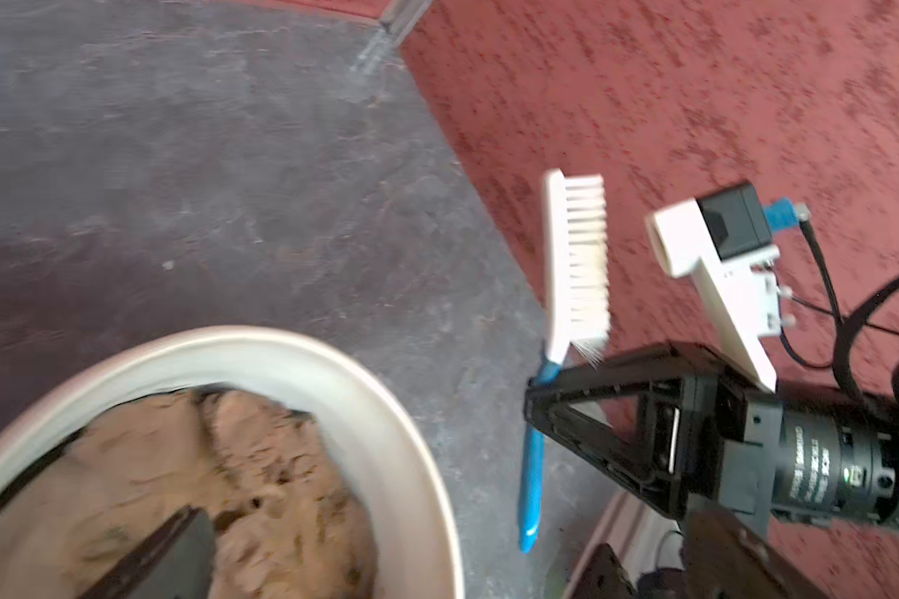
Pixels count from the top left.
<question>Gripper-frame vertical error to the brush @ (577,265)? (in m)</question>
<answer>Down by 0.031 m.</answer>
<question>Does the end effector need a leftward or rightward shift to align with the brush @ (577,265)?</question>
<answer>Right.</answer>
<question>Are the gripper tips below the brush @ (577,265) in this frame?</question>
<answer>Yes.</answer>
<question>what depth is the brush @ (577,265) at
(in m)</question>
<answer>About 0.250 m.</answer>
